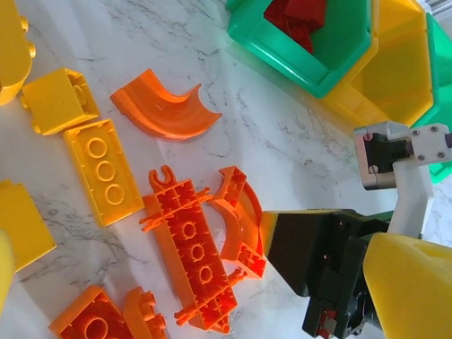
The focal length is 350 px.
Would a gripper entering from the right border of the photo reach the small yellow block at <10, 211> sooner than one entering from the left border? no
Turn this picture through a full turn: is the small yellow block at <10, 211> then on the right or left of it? left
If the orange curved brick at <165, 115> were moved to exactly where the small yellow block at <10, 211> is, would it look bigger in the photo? yes
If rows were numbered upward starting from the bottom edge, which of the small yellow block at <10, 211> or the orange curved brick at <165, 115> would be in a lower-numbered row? the small yellow block
